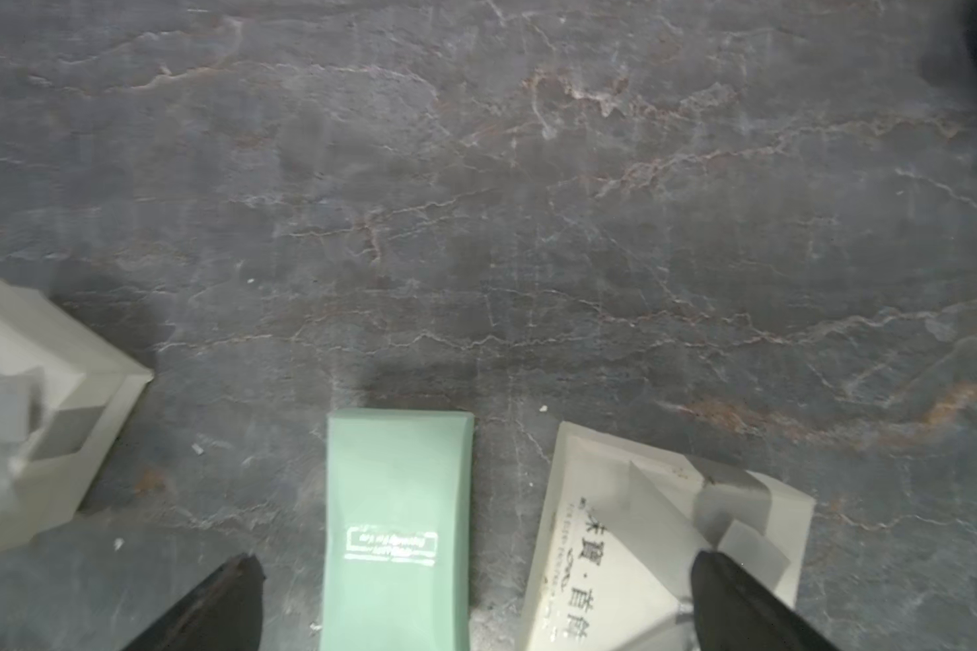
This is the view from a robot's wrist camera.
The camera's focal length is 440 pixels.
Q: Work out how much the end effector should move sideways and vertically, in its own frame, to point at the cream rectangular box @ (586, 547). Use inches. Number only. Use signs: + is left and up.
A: -1.2, -1.2
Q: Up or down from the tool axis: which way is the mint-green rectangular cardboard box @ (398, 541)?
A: down
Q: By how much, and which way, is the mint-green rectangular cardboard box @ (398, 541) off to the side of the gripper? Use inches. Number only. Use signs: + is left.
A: +1.1
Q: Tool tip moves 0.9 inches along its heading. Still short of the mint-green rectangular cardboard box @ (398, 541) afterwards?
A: Yep
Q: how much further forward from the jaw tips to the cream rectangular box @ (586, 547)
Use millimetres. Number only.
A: 30
